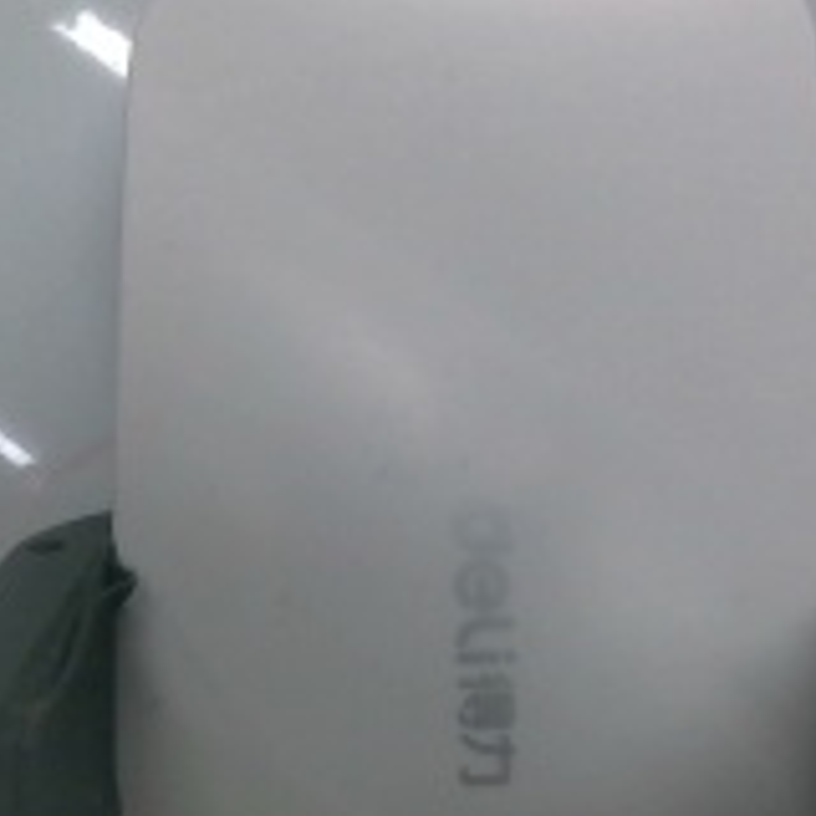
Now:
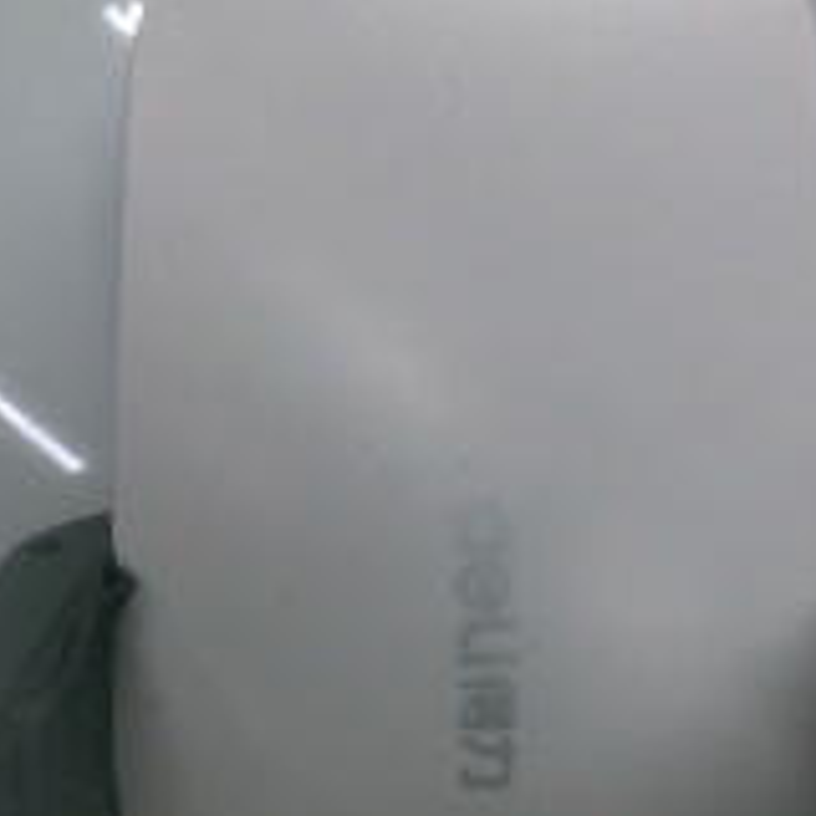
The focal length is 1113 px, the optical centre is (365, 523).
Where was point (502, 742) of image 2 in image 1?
moved
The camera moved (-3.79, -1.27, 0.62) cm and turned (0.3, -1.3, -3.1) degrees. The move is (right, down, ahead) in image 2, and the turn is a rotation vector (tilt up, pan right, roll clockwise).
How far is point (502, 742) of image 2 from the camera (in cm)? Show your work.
Same point in image 1: it moved, so can't triangulate
Depth by eye ≈ 8.6 cm
